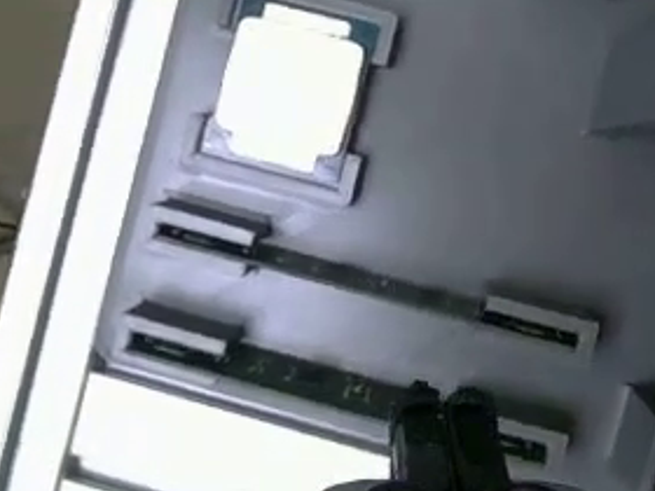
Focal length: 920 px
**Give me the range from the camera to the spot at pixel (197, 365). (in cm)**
The spot at pixel (197, 365) sits 29.0 cm from the camera.

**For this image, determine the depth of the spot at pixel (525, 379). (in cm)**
The spot at pixel (525, 379) has a depth from the camera of 30.3 cm.

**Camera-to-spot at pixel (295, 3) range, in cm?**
Judging by eye, the spot at pixel (295, 3) is 29.2 cm from the camera.

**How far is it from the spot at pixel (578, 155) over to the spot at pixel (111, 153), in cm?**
A string stretched from the spot at pixel (578, 155) to the spot at pixel (111, 153) would measure 16.0 cm.

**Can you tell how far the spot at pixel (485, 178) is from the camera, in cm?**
Relative to the camera, the spot at pixel (485, 178) sits at a depth of 30.0 cm.

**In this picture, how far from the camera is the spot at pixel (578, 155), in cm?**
The spot at pixel (578, 155) appears at a camera distance of 29.5 cm.

